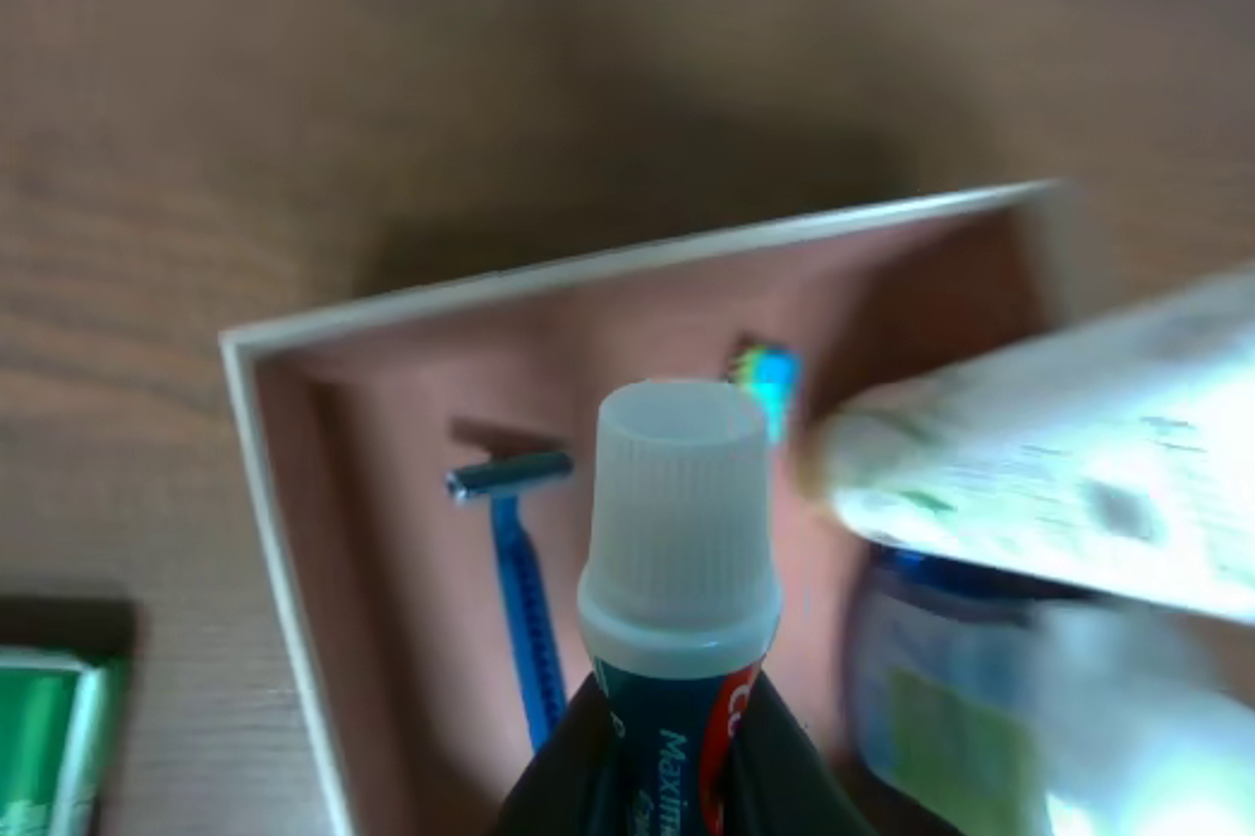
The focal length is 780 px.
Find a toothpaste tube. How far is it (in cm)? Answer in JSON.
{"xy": [681, 600], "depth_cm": 7.3}
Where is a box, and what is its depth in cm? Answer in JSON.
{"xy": [899, 286], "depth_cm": 26.3}
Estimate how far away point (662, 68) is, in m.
0.26
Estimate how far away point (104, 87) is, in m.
0.22
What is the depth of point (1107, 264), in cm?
30.8
